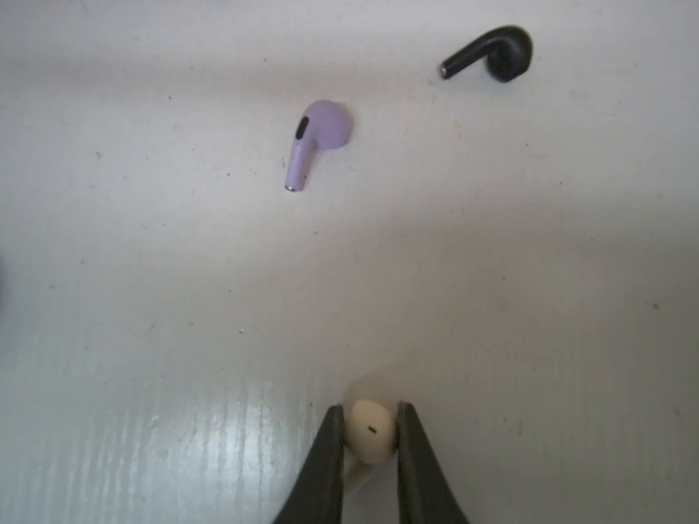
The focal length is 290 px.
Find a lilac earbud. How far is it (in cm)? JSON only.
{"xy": [323, 132], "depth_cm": 10.3}
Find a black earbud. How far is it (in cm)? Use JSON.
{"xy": [503, 44], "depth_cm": 10.8}
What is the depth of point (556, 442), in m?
0.098
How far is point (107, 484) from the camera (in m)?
0.096
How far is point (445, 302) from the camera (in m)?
0.104
